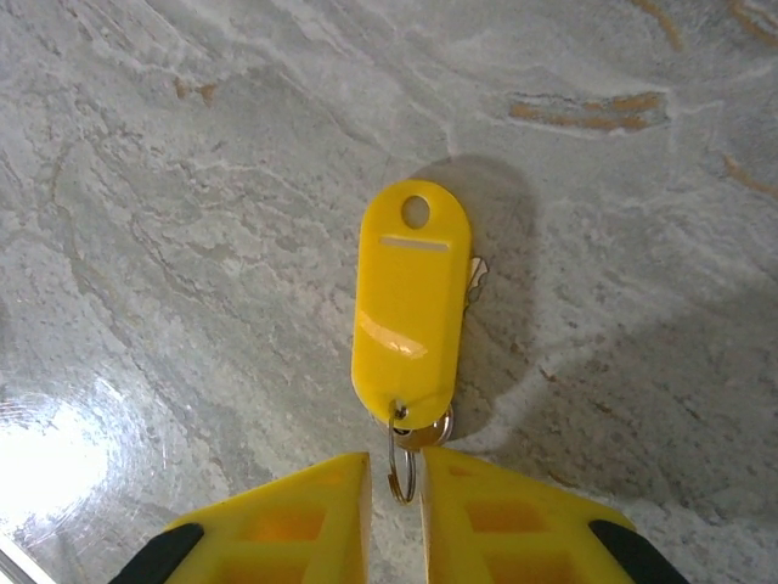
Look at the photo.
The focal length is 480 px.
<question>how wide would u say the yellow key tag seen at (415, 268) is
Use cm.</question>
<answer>~2.1 cm.</answer>
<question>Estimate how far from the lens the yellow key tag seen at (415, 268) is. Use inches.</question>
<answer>~3.5 in.</answer>
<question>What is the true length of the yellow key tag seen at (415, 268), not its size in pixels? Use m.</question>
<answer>~0.048 m.</answer>
